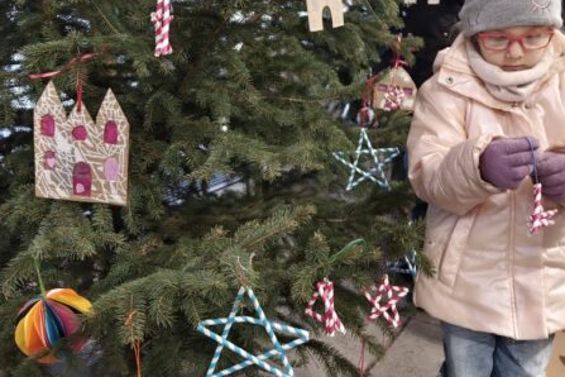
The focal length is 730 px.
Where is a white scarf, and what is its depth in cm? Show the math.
Pixel: (507, 79)
Edges: (472, 70), (540, 80)
Size in the image = sqrt((540 - 472)^2 + (80 - 70)^2) = 69 px
True size ≈ 12.7 cm
Distance from the camera = focal length * true size / size in the image = 730 * 12.7 / 69 = 134.4 cm
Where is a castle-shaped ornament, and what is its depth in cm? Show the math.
Pixel: (81, 151)
Edges: (44, 90), (113, 204)
Size in the image = sqrt((113 - 44)^2 + (204 - 90)^2) = 133 px
True size ≈ 22.4 cm
Distance from the camera = focal length * true size / size in the image = 730 * 22.4 / 133 = 122.9 cm
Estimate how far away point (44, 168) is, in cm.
123.8
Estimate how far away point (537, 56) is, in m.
1.36
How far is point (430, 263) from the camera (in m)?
1.37
